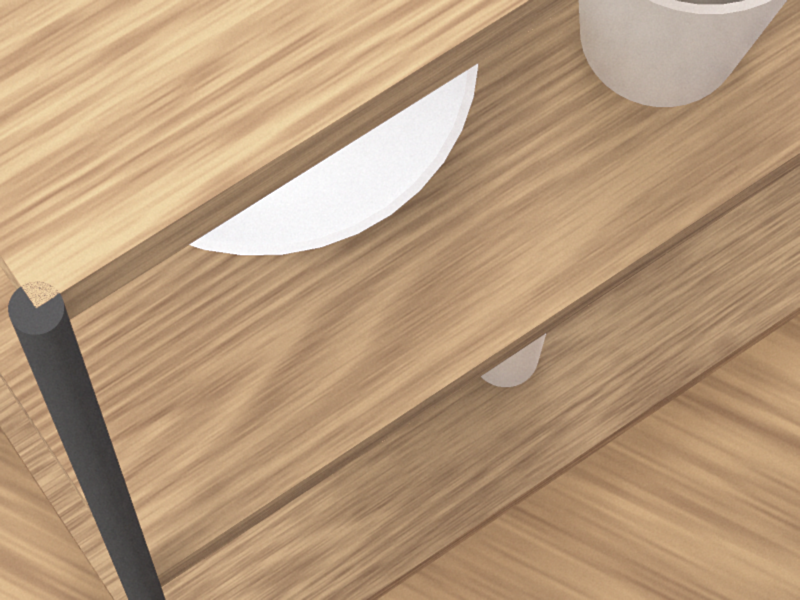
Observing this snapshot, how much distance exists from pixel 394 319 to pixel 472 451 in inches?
11.26

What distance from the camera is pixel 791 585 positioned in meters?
1.054

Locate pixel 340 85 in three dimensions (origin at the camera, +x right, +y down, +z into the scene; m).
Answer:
(-0.012, -0.044, 0.493)

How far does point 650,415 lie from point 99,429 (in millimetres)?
553

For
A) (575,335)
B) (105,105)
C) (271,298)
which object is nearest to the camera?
(105,105)

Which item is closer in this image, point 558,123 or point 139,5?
point 139,5

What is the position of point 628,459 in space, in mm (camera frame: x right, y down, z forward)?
(103, 72, 1070)

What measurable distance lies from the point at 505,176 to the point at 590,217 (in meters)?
0.031

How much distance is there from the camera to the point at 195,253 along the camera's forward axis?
2.553ft

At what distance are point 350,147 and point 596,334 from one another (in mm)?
308

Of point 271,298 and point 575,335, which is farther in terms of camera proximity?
point 575,335

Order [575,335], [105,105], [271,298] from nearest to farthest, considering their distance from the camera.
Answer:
[105,105], [271,298], [575,335]

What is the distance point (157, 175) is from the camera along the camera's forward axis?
1.593 ft

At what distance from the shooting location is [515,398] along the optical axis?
1.058 metres

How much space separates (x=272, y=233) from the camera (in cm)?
75.9

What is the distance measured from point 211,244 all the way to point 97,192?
25.1 centimetres

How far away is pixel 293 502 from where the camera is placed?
1041 mm

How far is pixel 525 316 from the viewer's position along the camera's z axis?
0.774 metres

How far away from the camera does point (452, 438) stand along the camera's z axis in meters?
1.052

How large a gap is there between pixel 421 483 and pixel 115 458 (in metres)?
0.464

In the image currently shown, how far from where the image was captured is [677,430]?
1.075 meters

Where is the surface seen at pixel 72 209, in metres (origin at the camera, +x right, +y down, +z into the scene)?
(-0.066, -0.018, 0.483)
